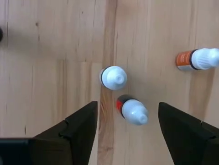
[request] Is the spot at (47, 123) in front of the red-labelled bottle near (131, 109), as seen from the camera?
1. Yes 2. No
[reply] 2
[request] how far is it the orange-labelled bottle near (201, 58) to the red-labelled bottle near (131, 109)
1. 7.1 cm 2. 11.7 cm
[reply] 1
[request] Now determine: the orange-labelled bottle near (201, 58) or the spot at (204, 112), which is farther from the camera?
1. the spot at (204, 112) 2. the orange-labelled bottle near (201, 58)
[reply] 1
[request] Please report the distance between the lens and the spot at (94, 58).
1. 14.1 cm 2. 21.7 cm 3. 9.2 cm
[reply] 1
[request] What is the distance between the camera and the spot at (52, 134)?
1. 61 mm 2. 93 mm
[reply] 1
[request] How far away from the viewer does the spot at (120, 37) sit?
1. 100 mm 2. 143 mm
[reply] 2
